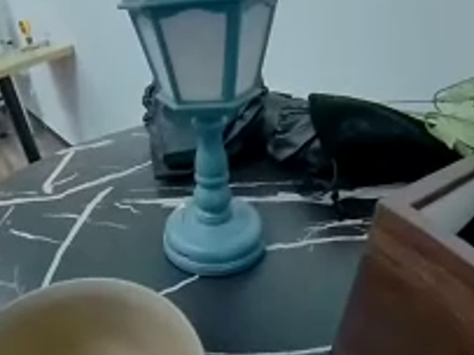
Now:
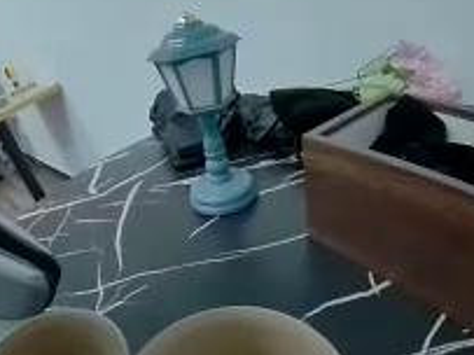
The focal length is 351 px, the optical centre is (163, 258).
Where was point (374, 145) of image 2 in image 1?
[471, 234]
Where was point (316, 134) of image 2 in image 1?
[399, 203]
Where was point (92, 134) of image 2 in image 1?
[101, 103]
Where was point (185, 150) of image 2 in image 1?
[174, 157]
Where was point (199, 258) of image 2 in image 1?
hidden
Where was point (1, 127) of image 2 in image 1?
[4, 83]
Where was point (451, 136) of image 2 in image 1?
out of view
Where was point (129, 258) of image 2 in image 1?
hidden
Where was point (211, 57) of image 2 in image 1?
[226, 10]
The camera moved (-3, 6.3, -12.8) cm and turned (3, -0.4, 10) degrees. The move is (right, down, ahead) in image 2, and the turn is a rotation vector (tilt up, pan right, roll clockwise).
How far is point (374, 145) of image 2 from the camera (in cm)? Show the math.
Same point in image 1: (471, 234)
Lens distortion: too large to triangulate
Depth by eye ≈ 28.0 cm
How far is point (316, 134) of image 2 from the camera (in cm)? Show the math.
Same point in image 1: (399, 203)
Lens distortion: too large to triangulate
Depth by eye ≈ 24.1 cm
